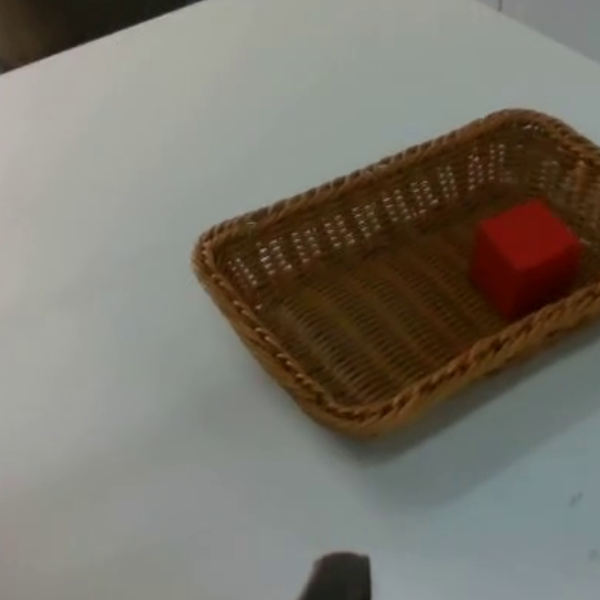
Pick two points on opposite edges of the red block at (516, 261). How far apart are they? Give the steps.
True span ≈ 7.5 cm
Endpoints: (473, 283), (573, 233)
Span in the image = √((573 − 473)² + (283 − 233)²) = 112 px
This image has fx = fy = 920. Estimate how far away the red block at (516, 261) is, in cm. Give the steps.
Distance = focal length × true span / span in the image = 920 × 7.5 / 112 = 61.6 cm
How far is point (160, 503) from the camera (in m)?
0.538
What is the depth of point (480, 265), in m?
0.623
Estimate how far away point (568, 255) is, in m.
0.593
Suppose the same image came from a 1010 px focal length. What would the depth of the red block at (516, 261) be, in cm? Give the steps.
Distance = focal length × true span / span in the image = 1010 × 7.5 / 112 = 67.6 cm
